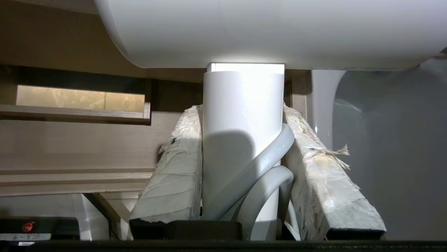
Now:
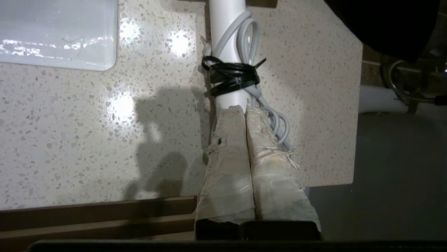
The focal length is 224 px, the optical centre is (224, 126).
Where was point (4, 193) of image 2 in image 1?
out of view
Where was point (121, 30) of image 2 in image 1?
out of view
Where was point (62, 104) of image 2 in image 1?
out of view
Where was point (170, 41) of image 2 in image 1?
out of view
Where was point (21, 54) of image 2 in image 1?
out of view
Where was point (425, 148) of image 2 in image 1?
[436, 102]
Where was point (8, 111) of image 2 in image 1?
out of view
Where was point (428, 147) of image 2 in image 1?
[438, 101]
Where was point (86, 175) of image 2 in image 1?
out of view
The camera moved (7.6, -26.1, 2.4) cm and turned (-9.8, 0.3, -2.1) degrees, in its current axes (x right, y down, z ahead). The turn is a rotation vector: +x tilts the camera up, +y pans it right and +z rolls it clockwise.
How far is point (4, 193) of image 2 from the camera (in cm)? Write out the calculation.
Match in image 1: out of view, so can't triangulate
Depth: about 19.4 cm
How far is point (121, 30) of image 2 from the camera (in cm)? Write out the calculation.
Match in image 1: out of view, so can't triangulate
Depth: about 21.8 cm
